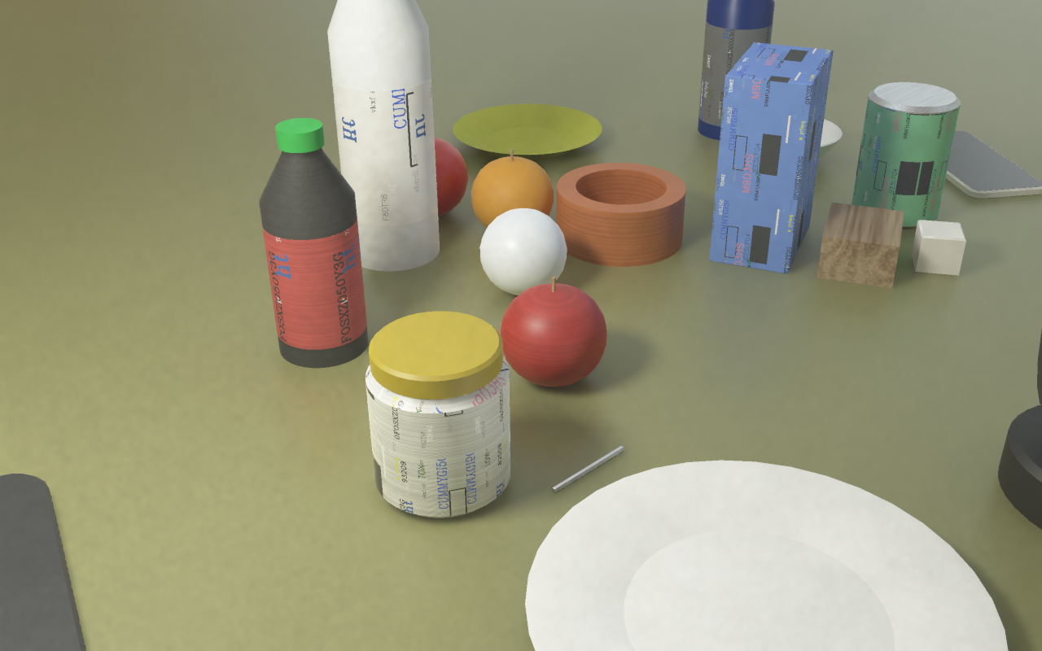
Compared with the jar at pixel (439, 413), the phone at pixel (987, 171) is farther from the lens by 46.2cm.
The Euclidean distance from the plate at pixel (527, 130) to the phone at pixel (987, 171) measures 45.6cm.
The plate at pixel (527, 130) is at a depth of 115.6cm.
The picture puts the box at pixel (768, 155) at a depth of 83.2cm.
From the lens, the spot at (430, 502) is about 60.3cm away.
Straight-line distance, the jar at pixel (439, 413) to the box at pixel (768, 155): 39.0cm.
